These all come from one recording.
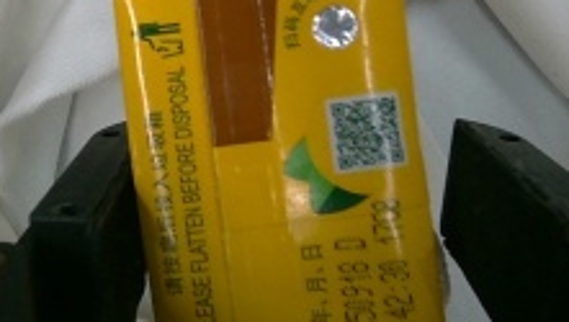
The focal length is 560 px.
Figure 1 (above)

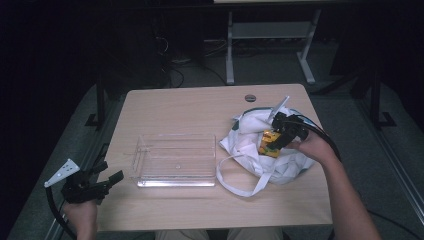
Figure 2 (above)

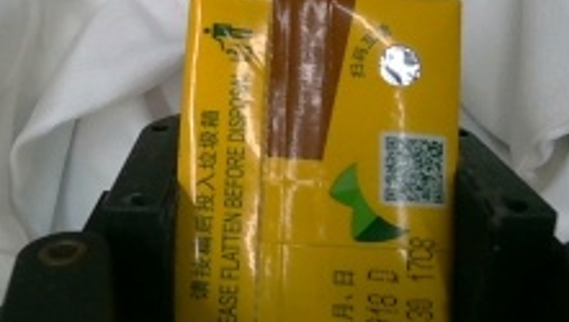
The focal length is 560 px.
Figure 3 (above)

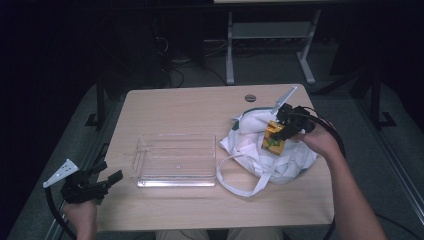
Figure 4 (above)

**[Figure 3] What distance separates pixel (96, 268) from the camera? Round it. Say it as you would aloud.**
Six centimetres

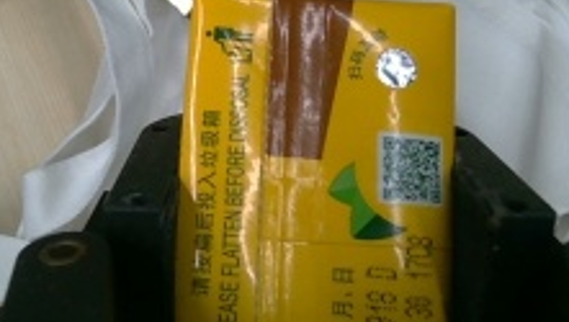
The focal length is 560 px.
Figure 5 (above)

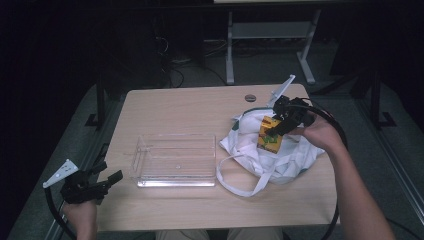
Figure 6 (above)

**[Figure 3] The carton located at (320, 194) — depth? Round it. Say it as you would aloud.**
Seven centimetres

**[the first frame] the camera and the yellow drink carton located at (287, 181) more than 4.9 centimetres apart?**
Yes

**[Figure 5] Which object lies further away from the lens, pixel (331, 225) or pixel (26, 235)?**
Pixel (26, 235)

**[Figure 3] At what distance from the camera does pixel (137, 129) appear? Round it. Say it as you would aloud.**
Twenty centimetres

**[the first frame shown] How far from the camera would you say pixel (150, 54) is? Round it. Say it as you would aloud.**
Seven centimetres

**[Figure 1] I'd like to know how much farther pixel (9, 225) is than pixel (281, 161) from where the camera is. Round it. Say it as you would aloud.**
Eight centimetres

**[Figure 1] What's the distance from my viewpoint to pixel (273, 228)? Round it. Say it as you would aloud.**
Seven centimetres

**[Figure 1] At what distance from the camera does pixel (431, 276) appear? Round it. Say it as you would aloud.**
Eight centimetres

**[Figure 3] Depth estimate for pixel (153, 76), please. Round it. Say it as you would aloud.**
Eighteen centimetres

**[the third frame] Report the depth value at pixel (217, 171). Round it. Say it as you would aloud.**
Seven centimetres

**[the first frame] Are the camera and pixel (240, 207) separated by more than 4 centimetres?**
Yes

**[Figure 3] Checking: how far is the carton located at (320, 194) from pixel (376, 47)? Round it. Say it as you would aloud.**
Two centimetres

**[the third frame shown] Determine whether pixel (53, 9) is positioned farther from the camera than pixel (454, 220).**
Yes

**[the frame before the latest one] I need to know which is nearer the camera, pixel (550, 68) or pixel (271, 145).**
Pixel (271, 145)

